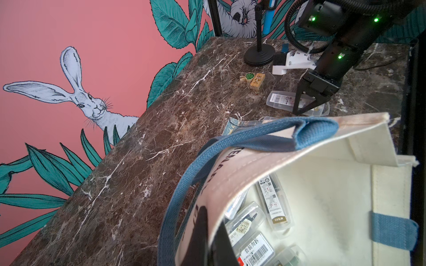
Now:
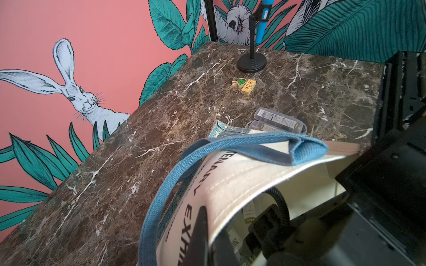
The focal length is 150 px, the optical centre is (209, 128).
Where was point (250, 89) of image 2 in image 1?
[259, 84]
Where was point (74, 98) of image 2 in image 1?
[83, 105]
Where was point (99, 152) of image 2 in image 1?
[111, 156]
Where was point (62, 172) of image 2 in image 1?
[77, 177]
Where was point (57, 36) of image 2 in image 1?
[62, 44]
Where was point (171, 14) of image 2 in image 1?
[173, 12]
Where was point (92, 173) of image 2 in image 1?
[105, 177]
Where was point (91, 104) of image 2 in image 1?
[100, 109]
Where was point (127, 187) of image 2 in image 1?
[139, 191]
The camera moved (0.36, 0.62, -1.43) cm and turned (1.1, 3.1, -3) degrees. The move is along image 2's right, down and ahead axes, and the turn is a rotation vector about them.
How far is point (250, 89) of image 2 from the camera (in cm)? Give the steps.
In image 1: (259, 84)
Lens distortion: small
Corrected for the turn = (259, 84) rotated by (-1.1, -3.1, 3) degrees = (252, 90)
Shift in x = 252 - 250 = 2 px, too small to triangulate
Estimated depth: about 54.0 cm
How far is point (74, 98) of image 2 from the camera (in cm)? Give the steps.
In image 1: (83, 105)
Lens distortion: small
Corrected for the turn = (83, 105) rotated by (-1.1, -3.1, 3) degrees = (70, 100)
Shift in x = 70 - 74 = -4 px, too small to triangulate
Estimated depth: about 44.4 cm
